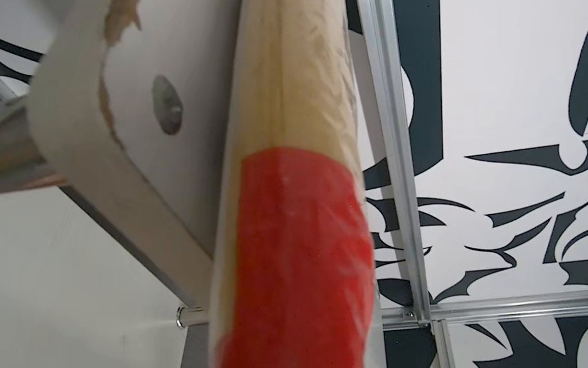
the point at 343,162 distance from viewpoint:
7.8 centimetres
farther target (the point at 78,57, the point at 397,80):
The point at 397,80
3D distance between the point at 447,98 and the point at 78,57:
47.6 centimetres
front-most of the point at 486,13, the point at 433,104:
The point at 486,13
